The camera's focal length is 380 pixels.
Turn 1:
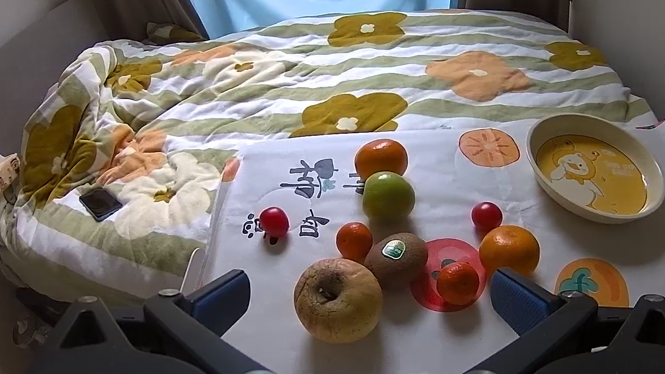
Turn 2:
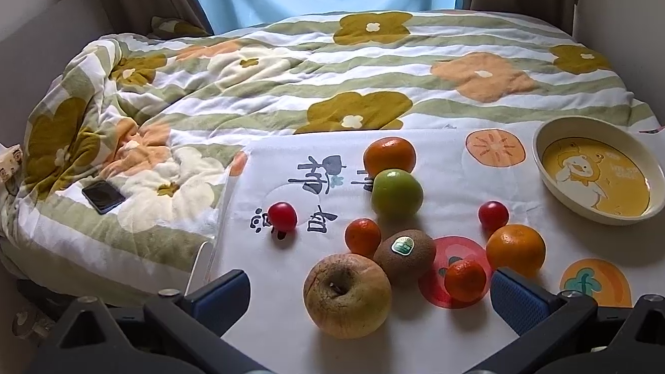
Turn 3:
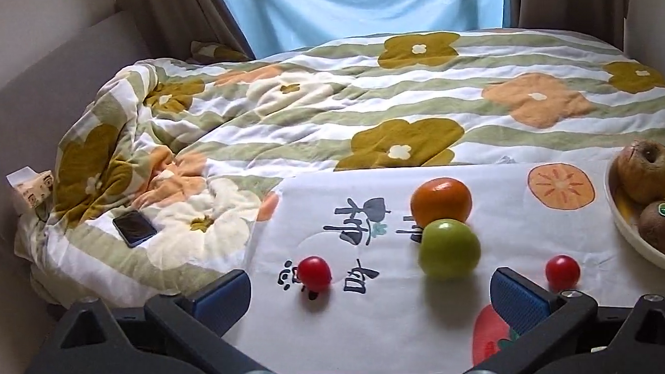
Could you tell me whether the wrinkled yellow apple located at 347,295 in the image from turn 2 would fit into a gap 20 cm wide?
yes
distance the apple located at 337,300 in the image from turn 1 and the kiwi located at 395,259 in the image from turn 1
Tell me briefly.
Straight line: 7.3 cm.
